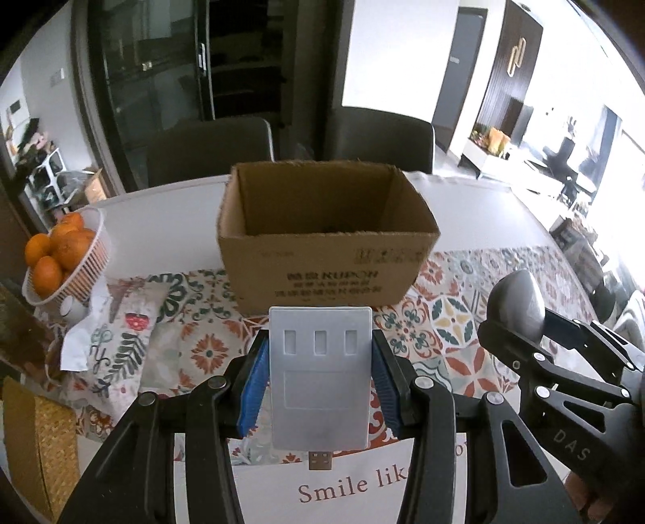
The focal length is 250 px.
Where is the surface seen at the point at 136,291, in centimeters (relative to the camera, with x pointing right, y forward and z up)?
(-25.8, 27.9, -2.4)

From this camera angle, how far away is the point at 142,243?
1.323ft

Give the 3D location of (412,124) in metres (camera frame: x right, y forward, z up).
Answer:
(0.314, 0.684, 0.506)

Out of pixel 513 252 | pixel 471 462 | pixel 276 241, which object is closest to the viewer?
pixel 471 462

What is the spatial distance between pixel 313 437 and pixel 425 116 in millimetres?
1699

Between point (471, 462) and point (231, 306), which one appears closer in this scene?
point (471, 462)

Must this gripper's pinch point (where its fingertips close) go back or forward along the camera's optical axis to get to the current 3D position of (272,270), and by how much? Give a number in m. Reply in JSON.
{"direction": "forward", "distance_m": 0.128}

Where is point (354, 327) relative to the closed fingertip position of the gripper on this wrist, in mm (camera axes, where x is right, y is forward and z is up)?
(16, -20, 10)

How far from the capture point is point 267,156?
1.890 feet

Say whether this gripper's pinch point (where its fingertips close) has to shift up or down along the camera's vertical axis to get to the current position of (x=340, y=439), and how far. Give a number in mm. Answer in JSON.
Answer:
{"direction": "down", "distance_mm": 44}

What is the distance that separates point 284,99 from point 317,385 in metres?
1.638

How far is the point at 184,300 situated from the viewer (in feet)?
1.121

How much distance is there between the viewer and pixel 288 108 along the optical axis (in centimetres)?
131.1

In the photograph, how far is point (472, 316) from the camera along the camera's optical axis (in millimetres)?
362

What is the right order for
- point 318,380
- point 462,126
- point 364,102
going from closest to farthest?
point 318,380, point 364,102, point 462,126

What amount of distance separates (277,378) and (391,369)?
52 mm

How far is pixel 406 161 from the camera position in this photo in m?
0.746

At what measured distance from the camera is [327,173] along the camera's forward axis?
1.074 ft

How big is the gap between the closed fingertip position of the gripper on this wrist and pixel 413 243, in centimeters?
16.5

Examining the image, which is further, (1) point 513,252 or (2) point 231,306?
(1) point 513,252

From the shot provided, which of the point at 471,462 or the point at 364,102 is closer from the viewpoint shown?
the point at 471,462

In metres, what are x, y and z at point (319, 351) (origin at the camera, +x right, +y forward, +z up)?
(0.000, 0.109, -0.035)

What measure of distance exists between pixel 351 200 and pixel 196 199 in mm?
351

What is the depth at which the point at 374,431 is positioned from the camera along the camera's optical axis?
10.05 inches

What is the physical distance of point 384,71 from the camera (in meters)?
0.979

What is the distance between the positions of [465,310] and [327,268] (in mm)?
271

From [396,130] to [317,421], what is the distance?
0.846 m
